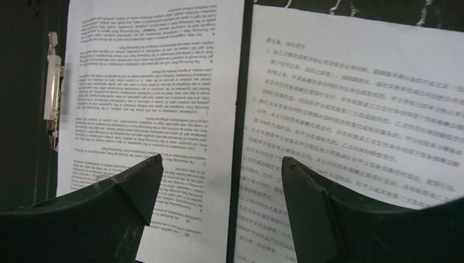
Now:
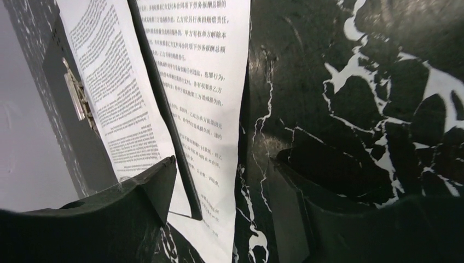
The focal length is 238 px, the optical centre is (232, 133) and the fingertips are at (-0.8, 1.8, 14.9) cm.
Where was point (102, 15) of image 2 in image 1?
[182, 39]
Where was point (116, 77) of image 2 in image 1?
[160, 101]
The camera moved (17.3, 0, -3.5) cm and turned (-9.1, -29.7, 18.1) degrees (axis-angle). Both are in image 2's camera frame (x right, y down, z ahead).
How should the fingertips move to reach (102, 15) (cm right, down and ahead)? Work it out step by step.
Same point in image 1: (182, 39)
Lens distortion: small
With the camera's turn undone = (182, 39) rotated by (9.1, 29.7, -18.1) degrees = (272, -5)
Parallax in x = 272 - 102 = 170 px
Pixels from centre = 272 - 232 = 40 px
Depth = (focal length * move right - pixels from centre * move ahead) / parallax = (238 * 17.3 - 40 * (-3.5)) / 170 = (4117.4 - (-140)) / 170 = 4257.4 / 170 = 25.0 cm
Right of the camera ≈ -13.8 cm
Down from the camera ≈ -12.5 cm
From the fingertips = (right, down, depth) - fingertips = (-13.8, -12.5, 25.0) - (-0.8, 1.8, 14.9) = (-13.0, -14.3, 10.1) cm
Between the fingers? no
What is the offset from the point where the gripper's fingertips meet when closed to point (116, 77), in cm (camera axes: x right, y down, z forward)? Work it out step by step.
Same point in image 1: (160, 101)
Lens distortion: small
With the camera's turn undone = (160, 101) rotated by (9.1, 29.7, -18.1) degrees = (272, 67)
Parallax in x = 272 - 116 = 156 px
Pixels from centre = 272 - 232 = 40 px
Depth = (focal length * move right - pixels from centre * move ahead) / parallax = (238 * 17.3 - 40 * (-3.5)) / 156 = (4117.4 - (-140)) / 156 = 4257.4 / 156 = 27.3 cm
Right of the camera = (x - centre x) * depth / focal length = (116 - 232) * 27.3 / 238 = -13.3 cm
Down from the camera = (y - centre y) * depth / focal length = (77 - 133) * 27.3 / 238 = -6.4 cm
From the fingertips = (right, down, depth) - fingertips = (-13.3, -6.4, 27.3) - (-0.8, 1.8, 14.9) = (-12.5, -8.2, 12.4) cm
Between the fingers? no
